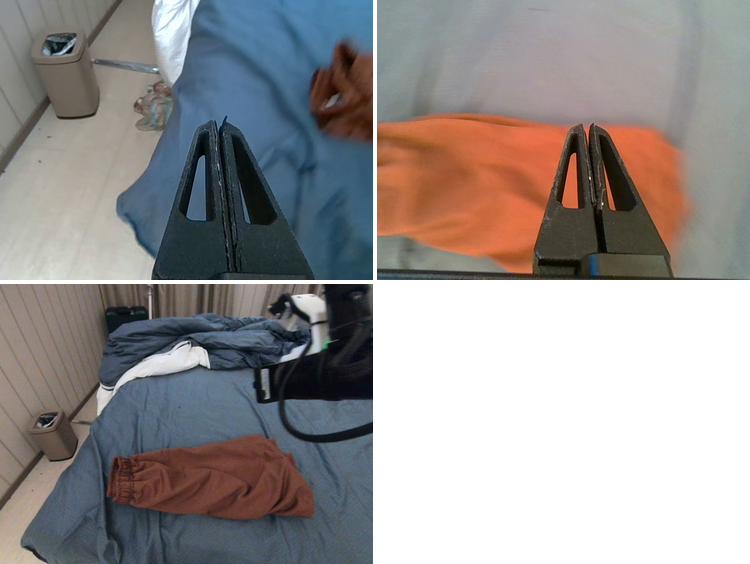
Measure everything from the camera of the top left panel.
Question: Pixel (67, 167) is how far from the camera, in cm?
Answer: approx. 112.4cm

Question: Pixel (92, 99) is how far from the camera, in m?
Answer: approx. 1.266m

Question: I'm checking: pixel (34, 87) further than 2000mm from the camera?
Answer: no

